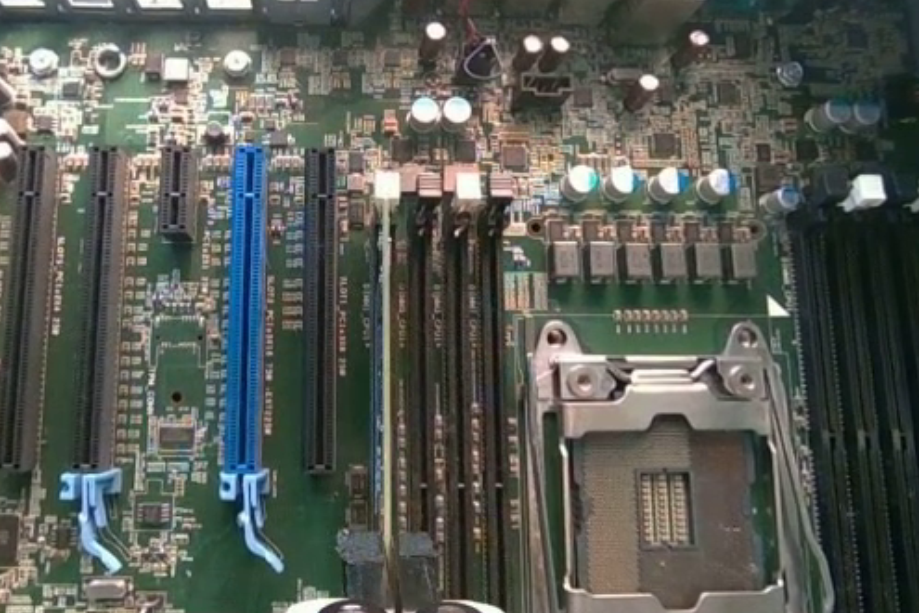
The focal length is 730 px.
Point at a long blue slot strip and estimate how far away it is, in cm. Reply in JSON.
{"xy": [245, 483], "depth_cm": 18.9}
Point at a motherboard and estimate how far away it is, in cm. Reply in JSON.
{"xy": [249, 303], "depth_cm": 20.5}
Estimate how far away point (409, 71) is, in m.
0.225
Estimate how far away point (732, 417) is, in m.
0.201
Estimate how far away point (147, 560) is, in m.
0.198
